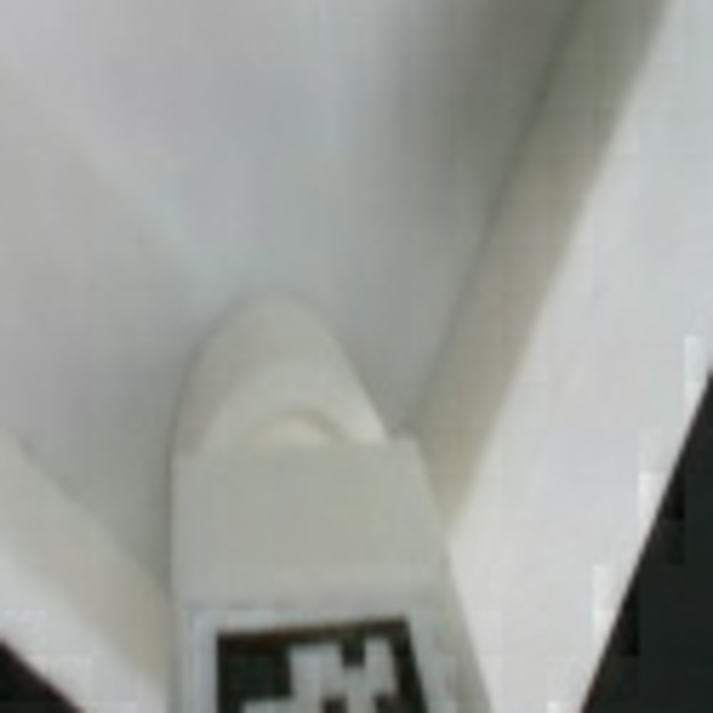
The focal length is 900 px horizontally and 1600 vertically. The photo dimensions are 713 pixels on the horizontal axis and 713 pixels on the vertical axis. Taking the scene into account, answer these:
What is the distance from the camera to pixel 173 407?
0.147m

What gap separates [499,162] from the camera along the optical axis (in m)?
0.156

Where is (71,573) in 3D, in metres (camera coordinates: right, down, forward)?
(-0.044, 0.019, 0.136)

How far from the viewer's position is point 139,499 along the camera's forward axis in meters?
0.148

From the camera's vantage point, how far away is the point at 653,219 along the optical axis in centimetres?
13.3

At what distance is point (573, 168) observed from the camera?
0.139 metres

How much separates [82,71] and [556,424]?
0.078 m

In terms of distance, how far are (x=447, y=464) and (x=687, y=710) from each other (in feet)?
0.226

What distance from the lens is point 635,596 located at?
17.3cm

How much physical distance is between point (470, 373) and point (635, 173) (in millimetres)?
29

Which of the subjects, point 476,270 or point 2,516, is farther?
point 476,270

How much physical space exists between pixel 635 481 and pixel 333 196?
5.3 centimetres

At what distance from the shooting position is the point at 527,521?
0.134m

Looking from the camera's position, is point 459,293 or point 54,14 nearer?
point 54,14

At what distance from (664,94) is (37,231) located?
9.4cm

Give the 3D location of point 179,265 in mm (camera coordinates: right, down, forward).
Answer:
(-29, -8, 145)

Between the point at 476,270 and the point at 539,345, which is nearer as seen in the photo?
the point at 539,345

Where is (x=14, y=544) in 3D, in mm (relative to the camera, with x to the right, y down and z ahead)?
(-51, 16, 131)

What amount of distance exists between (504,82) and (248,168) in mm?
44

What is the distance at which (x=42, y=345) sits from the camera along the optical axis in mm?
141

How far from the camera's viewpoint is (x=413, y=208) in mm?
153
